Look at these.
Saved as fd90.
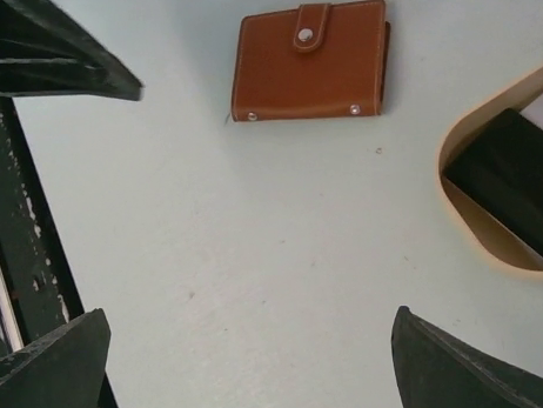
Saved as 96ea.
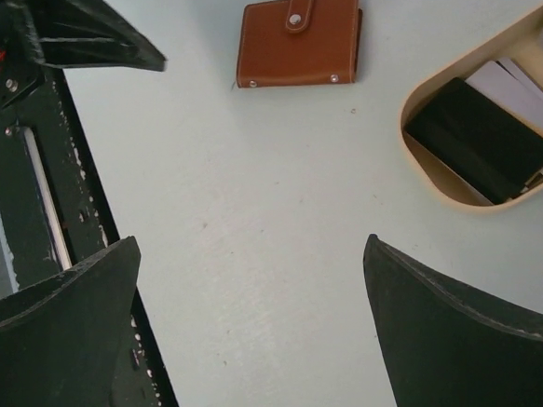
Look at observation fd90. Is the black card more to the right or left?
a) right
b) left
a) right
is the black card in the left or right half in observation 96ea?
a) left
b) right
b) right
